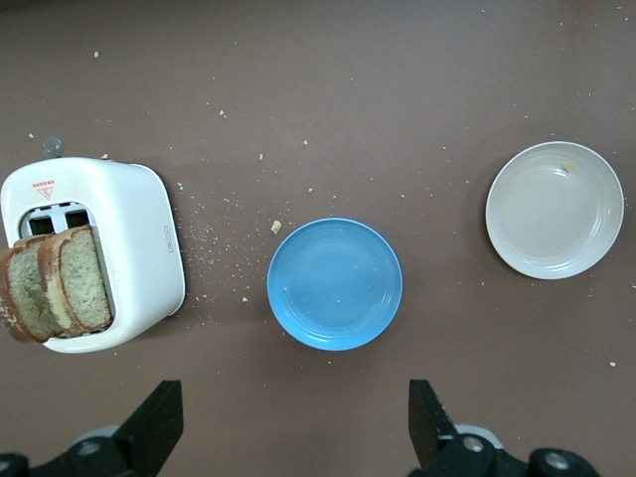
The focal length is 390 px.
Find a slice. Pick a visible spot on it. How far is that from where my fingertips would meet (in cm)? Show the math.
Where the fingertips would meet: at (297, 388), depth ≈ 16.4 cm
Slice: at (72, 275), depth ≈ 39.1 cm
Forward = object depth - fingertip depth = 39.1 - 16.4 = 22.7 cm
Right of the fingertips ≈ -24.5 cm
Down from the fingertips ≈ -2.8 cm
Straight-line distance = √(forward² + right² + down²) = √(22.7² + (-24.5)² + (-2.8)²) = 33.5 cm
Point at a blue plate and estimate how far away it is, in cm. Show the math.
Pixel: (334, 277)
Edge pixels: (267, 284), (401, 284)
Size in pixels = 401 - 267 = 134 px
True size ≈ 19.8 cm
Depth = focal length × true size / size in pixels = 390 × 19.8 / 134 = 57.6 cm
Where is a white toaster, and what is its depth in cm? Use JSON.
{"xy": [50, 196], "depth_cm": 41.8}
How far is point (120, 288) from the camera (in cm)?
43.0
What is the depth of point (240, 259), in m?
0.587
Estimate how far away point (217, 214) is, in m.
0.581
